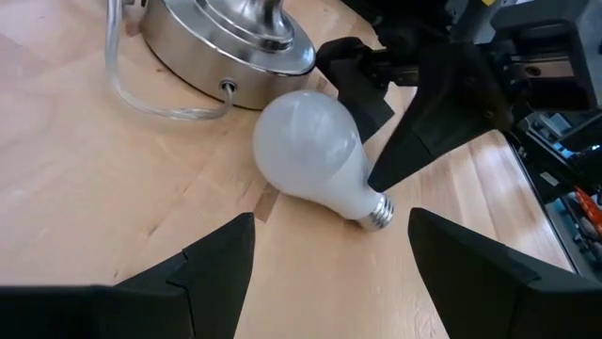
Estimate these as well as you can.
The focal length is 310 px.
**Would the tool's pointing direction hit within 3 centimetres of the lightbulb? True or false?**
True.

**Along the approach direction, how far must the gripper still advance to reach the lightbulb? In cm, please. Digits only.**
5

